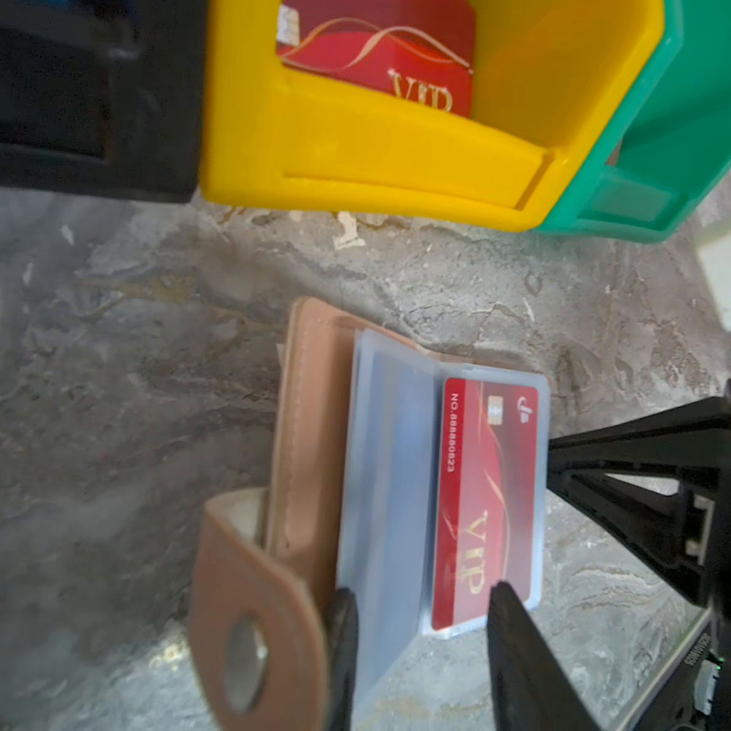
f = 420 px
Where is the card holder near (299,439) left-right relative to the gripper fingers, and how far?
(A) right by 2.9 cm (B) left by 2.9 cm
B
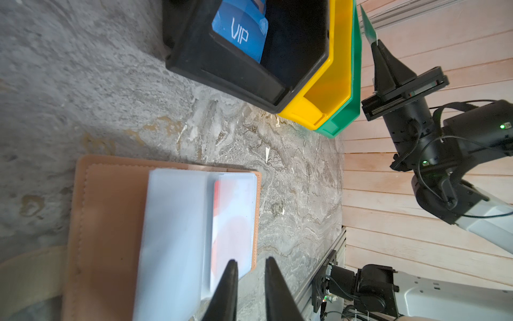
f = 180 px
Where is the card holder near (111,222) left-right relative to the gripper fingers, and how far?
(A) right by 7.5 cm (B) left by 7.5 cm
B
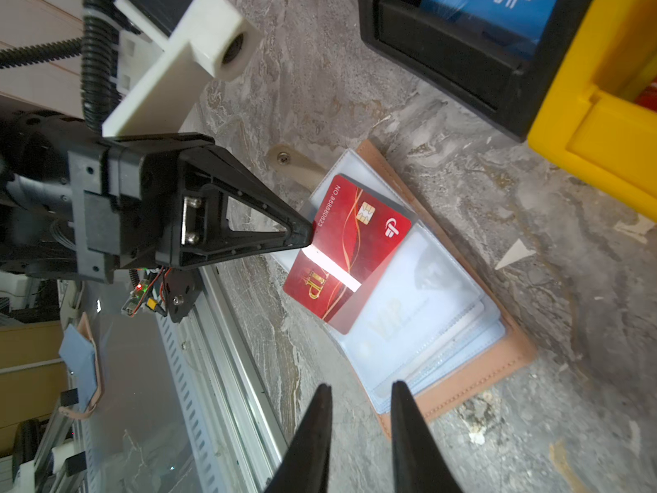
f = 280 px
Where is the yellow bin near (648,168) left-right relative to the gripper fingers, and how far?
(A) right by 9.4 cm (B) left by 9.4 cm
A
